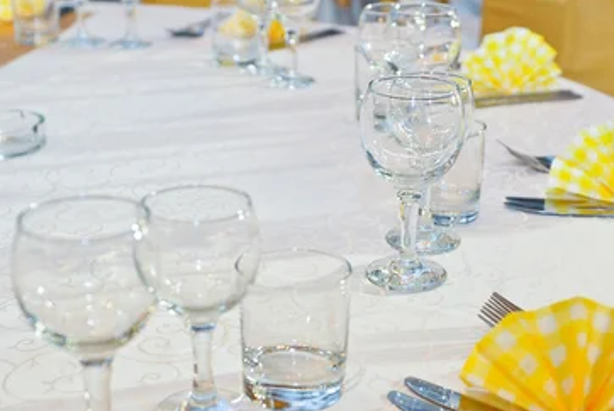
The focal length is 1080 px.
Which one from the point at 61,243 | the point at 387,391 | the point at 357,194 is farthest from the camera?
the point at 357,194

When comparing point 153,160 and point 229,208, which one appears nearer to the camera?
point 229,208

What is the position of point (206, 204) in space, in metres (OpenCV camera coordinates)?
(-0.07, 0.00, 0.73)

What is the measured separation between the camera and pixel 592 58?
2.14 metres

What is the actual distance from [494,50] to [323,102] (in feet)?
0.83

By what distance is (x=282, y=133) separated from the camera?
1417mm

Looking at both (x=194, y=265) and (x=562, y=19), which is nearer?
(x=194, y=265)

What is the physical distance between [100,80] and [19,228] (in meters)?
1.08

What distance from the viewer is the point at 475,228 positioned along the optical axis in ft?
3.58

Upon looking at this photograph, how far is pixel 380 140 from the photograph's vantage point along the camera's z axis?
3.08ft

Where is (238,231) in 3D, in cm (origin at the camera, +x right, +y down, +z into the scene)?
(-4, 2, 69)

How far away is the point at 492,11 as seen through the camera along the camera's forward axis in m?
2.23

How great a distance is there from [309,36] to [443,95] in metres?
1.08

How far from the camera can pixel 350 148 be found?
135 cm

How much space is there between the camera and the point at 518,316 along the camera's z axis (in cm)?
77

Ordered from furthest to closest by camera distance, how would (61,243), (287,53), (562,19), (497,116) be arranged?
(562,19) → (287,53) → (497,116) → (61,243)

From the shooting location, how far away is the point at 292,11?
1.59 meters

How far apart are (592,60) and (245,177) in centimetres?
111

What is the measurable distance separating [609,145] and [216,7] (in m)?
0.82

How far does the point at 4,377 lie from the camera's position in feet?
2.65

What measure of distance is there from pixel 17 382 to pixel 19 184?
478mm

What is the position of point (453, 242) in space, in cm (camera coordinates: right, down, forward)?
(14, 4, 105)
